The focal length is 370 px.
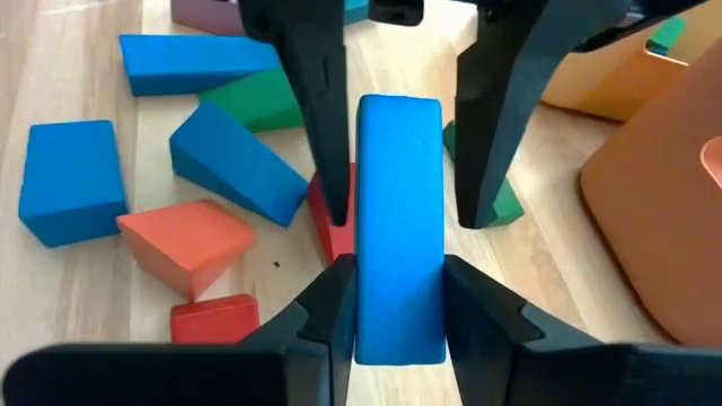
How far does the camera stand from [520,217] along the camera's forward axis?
0.23 m

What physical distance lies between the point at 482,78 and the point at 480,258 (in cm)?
11.7

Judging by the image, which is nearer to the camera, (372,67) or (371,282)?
(371,282)

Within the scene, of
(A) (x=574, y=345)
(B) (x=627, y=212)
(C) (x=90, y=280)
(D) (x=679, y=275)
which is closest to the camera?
(A) (x=574, y=345)

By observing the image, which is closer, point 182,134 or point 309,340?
point 309,340

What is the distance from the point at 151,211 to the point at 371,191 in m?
0.08

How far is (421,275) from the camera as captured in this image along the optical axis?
99 millimetres

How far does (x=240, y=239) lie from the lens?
6.12 inches

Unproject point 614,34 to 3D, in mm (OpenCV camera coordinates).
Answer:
(87, -58, 125)

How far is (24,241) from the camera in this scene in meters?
0.14

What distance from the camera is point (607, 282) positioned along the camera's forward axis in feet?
0.79

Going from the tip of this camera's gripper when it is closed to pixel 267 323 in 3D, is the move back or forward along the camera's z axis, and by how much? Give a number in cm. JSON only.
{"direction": "back", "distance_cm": 4.3}

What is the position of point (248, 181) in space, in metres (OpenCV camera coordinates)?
(-0.053, -0.010, 0.169)

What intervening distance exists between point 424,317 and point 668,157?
20.9cm

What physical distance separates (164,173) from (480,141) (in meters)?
0.14

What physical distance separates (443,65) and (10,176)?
0.28 metres

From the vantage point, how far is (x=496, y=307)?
0.07 metres

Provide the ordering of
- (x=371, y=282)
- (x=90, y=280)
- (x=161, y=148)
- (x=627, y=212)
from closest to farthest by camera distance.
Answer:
(x=371, y=282) → (x=90, y=280) → (x=161, y=148) → (x=627, y=212)

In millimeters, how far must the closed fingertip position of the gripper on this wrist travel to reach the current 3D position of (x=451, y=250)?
107

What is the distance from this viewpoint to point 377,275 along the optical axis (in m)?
0.10

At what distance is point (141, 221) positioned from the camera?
0.393 feet

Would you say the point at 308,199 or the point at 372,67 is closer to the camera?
the point at 308,199

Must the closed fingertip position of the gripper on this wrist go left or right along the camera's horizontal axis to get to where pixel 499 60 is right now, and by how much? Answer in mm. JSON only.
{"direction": "right", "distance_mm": 34}

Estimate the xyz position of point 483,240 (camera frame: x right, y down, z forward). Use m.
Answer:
(0.072, 0.023, 0.221)

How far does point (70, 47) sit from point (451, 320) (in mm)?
222

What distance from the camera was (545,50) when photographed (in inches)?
4.30

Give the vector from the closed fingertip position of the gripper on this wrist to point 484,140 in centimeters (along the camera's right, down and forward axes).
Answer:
(2.9, -3.9, 1.2)
